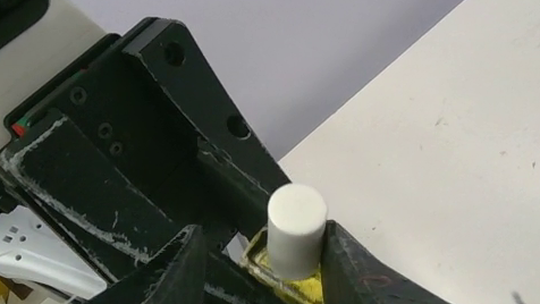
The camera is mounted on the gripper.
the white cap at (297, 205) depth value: 12.8 centimeters.
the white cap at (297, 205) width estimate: 1.4 centimeters.
